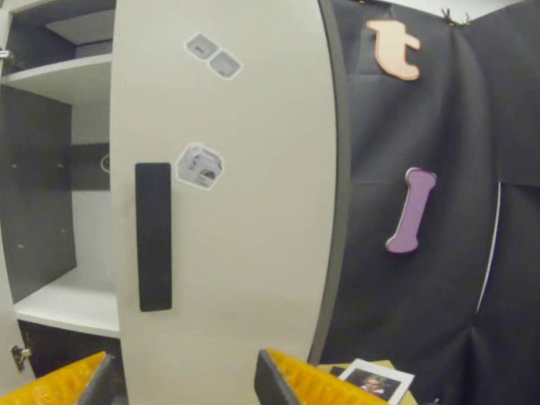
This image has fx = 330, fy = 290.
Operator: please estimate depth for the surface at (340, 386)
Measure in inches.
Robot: 4.2 inches.
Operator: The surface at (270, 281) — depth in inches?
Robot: 12.9 inches.
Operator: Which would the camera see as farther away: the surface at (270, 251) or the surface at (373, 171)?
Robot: The surface at (373, 171).
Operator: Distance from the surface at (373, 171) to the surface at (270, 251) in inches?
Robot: 25.8 inches.
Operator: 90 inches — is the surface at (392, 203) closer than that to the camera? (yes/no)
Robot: Yes.
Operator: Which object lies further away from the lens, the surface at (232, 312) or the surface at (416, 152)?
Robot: The surface at (416, 152).
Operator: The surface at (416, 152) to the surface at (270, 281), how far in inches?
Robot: 29.8 inches.
